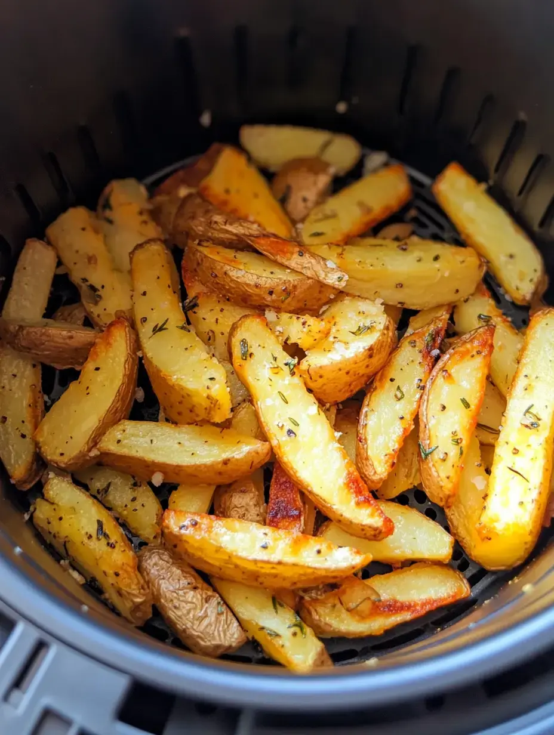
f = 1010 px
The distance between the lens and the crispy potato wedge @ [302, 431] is 312 millimetres.
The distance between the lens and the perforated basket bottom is 352 millimetres.
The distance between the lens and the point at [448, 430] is 316 millimetres.
